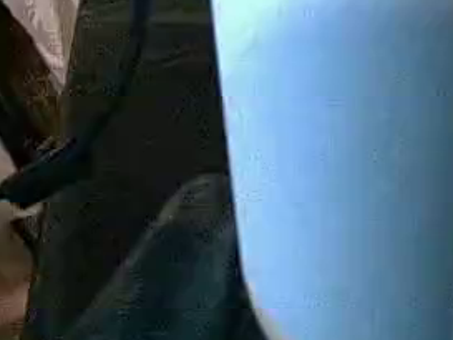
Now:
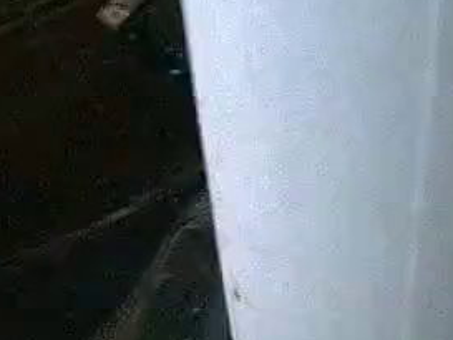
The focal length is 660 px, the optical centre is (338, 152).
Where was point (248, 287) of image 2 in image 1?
moved
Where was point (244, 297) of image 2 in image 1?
moved
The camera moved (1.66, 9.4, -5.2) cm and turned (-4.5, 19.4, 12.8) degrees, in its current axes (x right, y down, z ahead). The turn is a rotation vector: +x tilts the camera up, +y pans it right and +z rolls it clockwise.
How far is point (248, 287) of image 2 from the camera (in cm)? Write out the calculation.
Same point in image 1: it moved, so can't triangulate
Estimated depth ≈ 6.4 cm
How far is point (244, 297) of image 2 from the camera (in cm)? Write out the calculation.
Same point in image 1: it moved, so can't triangulate
Estimated depth ≈ 6.6 cm
